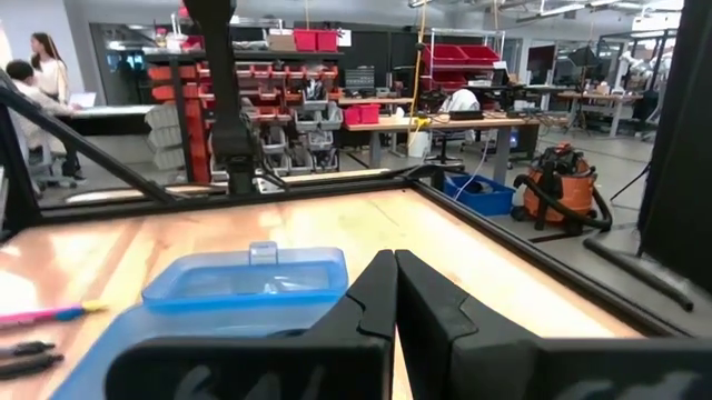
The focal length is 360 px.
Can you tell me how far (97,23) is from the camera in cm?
397.1

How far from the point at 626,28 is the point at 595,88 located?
0.85 meters

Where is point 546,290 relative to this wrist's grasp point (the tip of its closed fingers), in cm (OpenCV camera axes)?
(21.4, 8.7, 31.6)

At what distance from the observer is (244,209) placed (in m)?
0.69

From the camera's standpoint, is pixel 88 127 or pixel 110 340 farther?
pixel 88 127

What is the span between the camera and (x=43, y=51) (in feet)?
10.39

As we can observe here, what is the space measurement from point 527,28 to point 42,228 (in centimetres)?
535.6

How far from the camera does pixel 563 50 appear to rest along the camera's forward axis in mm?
4551

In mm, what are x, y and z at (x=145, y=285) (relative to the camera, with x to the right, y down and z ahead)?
(-262, 103, 442)

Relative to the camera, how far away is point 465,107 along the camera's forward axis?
2993mm

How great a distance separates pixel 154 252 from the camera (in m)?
0.53

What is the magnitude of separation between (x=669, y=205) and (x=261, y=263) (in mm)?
2138

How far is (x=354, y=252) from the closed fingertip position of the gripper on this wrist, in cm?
41.6

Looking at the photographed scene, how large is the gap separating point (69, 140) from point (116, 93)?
4.31 m

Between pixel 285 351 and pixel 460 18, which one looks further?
pixel 460 18

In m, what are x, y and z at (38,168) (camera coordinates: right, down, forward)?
(-2.539, -0.269, 2.843)

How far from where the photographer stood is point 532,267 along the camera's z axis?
47.5 centimetres

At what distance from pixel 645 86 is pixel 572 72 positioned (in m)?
0.90

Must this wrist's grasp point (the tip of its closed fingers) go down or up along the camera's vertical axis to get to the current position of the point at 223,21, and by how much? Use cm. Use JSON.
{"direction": "up", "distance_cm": 30.2}

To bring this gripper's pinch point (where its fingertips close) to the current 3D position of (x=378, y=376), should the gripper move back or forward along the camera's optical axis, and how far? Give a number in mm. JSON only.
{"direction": "back", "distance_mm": 74}

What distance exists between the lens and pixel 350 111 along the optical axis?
7.516ft

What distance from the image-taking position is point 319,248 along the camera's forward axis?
499mm

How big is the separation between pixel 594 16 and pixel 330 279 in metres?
5.73

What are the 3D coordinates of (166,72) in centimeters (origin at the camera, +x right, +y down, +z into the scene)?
(-113.8, -77.2, 213.4)

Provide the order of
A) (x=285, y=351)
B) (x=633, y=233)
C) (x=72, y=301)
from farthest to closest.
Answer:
(x=633, y=233), (x=72, y=301), (x=285, y=351)

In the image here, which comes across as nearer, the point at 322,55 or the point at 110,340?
the point at 110,340

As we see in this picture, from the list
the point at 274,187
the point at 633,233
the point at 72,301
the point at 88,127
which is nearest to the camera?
the point at 72,301
